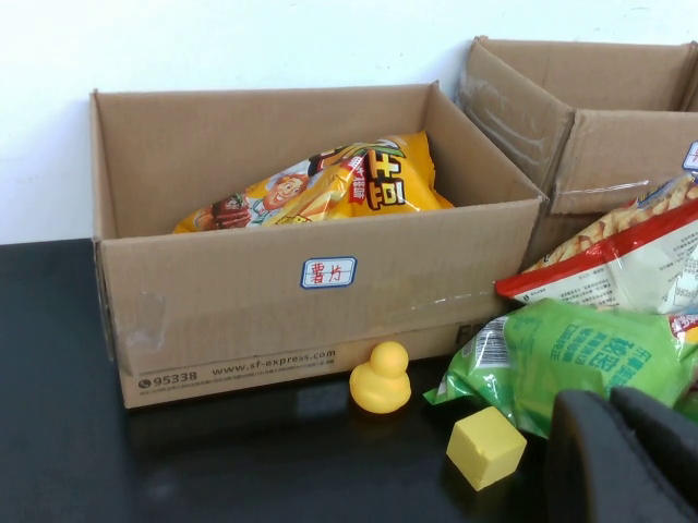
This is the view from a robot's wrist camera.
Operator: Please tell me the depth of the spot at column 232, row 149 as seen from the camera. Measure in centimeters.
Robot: Estimated at 61.4 cm.
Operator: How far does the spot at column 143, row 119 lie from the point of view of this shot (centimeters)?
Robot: 57.1 cm from the camera.
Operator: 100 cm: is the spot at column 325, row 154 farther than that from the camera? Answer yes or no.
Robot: No.
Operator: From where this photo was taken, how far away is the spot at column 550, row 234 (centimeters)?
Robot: 55.4 cm.
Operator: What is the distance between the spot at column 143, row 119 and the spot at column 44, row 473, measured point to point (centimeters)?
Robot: My estimate is 29.8 cm.
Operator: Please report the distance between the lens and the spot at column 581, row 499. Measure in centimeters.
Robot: It's about 9.2 cm away.
